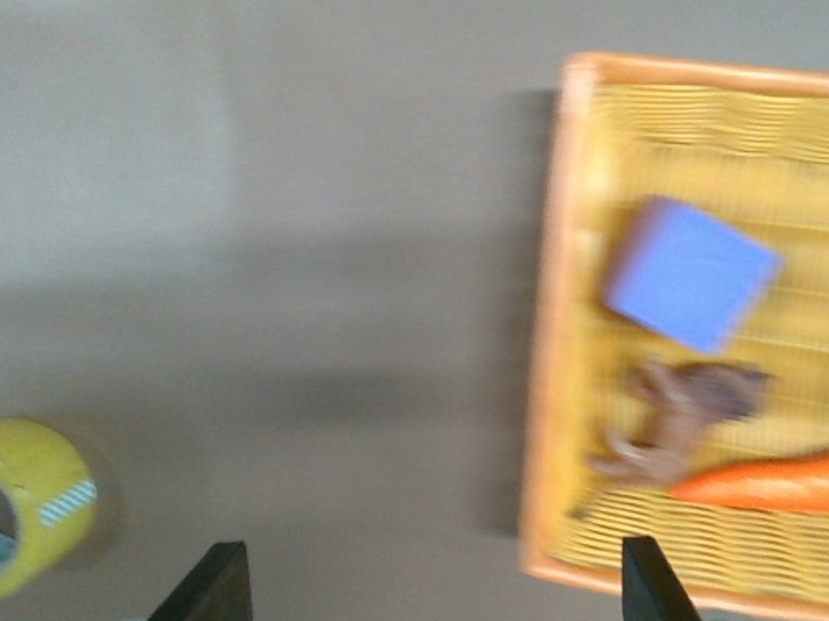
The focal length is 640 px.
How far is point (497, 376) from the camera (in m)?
0.406
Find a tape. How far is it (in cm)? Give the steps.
Pixel: (30, 462)
Edge pixels: (24, 420), (24, 584)
Size in the image = 584 - 420 = 164 px
Real size ≈ 10.6 cm
Distance = focal length × real size / size in the image = 640 × 10.6 / 164 = 41.4 cm
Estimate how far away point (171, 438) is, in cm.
43.4
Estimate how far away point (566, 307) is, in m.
0.327
